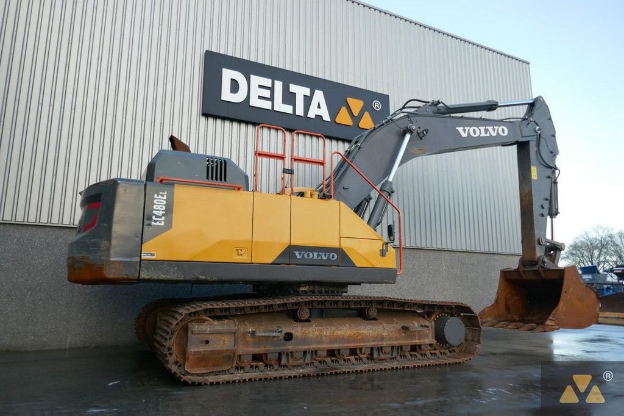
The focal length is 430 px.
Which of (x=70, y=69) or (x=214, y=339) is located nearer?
(x=214, y=339)

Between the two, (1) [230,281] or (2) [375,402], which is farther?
(1) [230,281]

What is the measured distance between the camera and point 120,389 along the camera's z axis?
187 inches

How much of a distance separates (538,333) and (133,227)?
32.5 feet

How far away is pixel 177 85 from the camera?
9305 mm

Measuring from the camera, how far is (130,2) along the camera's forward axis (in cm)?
916

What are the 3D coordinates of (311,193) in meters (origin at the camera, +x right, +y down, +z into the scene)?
(0.00, -0.21, 6.13)

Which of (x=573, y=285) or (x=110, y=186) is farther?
(x=573, y=285)

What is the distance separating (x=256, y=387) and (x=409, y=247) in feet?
23.6

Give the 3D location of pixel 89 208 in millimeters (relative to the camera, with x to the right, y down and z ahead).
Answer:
(-2739, 4, 5246)

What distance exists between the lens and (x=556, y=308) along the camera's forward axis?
7.34 metres

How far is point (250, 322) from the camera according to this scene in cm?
555

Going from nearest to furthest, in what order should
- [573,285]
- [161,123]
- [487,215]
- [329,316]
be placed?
[329,316] < [573,285] < [161,123] < [487,215]

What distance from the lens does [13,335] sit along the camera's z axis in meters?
7.26

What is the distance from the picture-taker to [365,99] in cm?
1154

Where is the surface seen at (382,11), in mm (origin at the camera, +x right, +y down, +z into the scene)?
(2071, -5716, 12414)

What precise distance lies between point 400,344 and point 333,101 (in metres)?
6.79

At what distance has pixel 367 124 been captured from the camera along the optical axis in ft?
37.5

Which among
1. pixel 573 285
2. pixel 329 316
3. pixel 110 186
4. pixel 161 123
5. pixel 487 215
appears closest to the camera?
pixel 110 186

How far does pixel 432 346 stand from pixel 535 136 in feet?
17.0

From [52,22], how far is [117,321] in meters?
5.96

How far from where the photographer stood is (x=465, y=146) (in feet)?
27.6

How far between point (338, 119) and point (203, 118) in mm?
3481
